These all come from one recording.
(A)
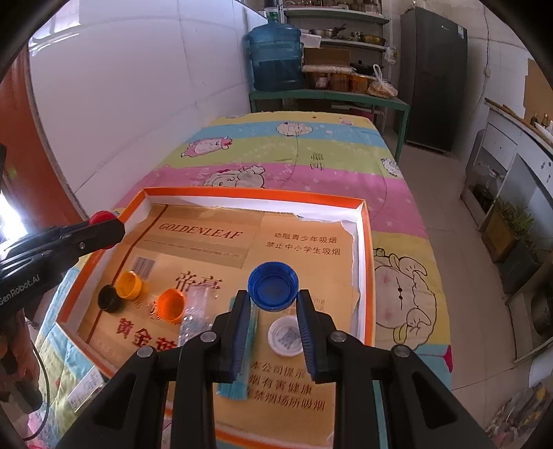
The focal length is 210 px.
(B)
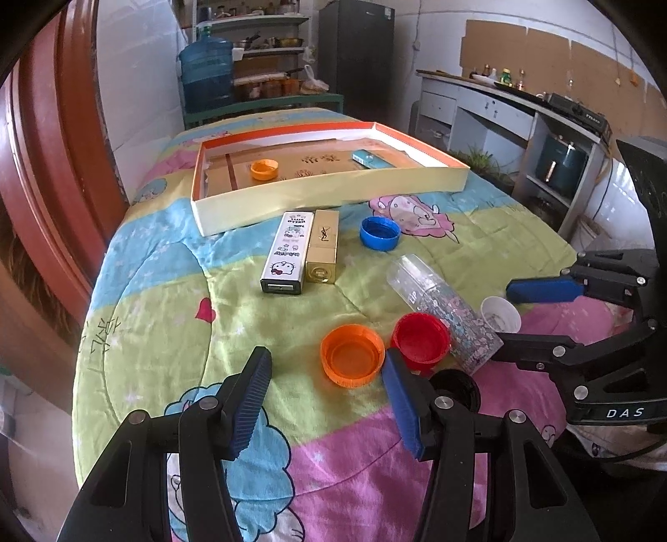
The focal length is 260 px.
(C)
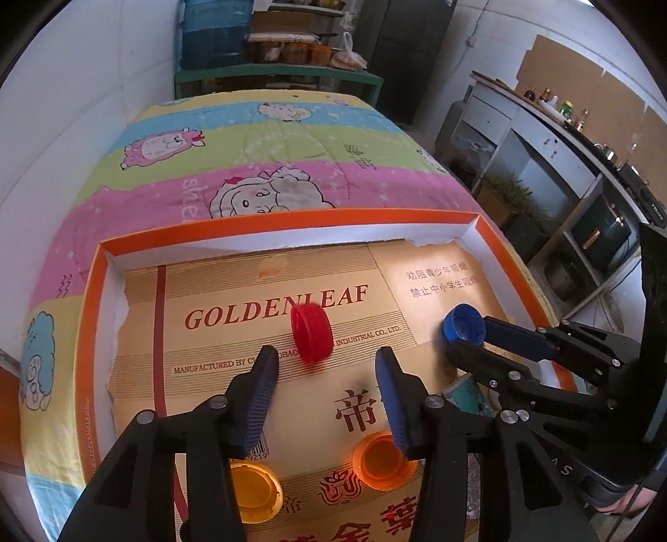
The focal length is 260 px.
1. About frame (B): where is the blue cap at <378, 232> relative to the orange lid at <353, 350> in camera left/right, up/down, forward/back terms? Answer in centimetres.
right 2.6 cm / up 7.4 cm / forward 6.8 cm
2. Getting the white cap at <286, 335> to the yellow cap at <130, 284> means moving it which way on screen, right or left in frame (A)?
left
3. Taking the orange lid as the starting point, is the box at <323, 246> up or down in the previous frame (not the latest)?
up
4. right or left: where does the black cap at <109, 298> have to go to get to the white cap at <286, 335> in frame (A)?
right
